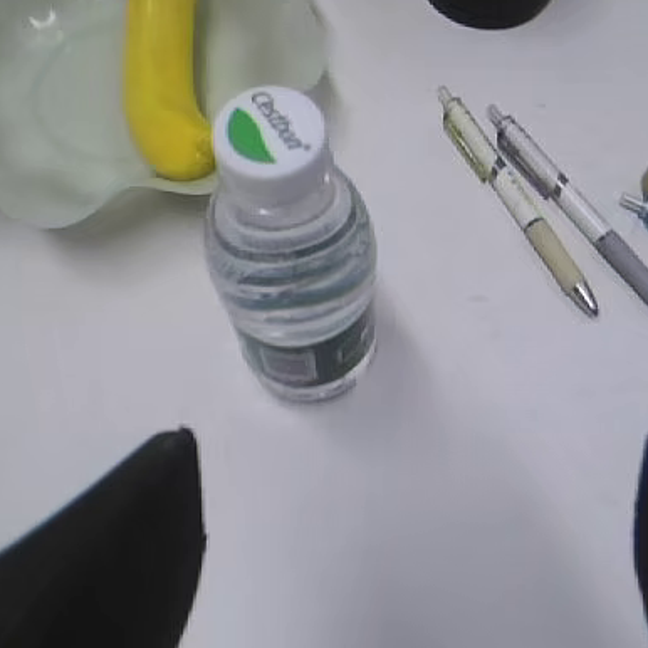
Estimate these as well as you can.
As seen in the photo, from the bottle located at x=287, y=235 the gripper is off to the right.
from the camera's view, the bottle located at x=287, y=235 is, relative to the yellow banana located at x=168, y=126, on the right.
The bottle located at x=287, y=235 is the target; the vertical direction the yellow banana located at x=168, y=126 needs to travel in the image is down.
